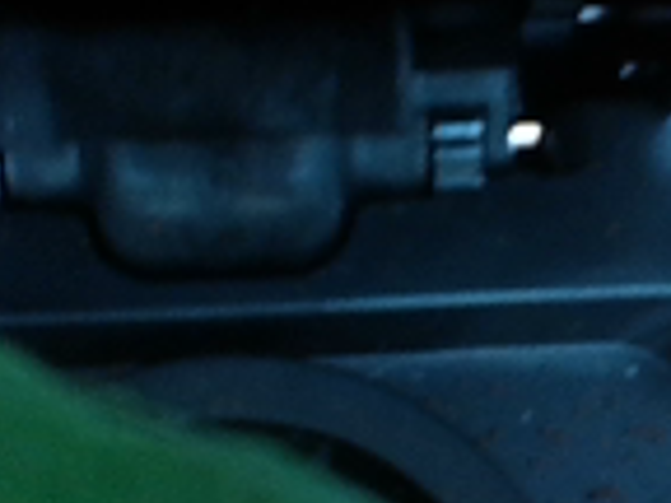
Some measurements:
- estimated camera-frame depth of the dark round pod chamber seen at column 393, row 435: 0.120 metres
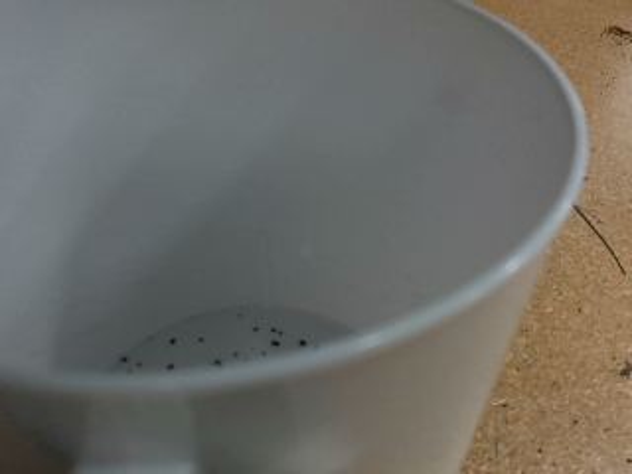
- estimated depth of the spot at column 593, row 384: 0.204 metres
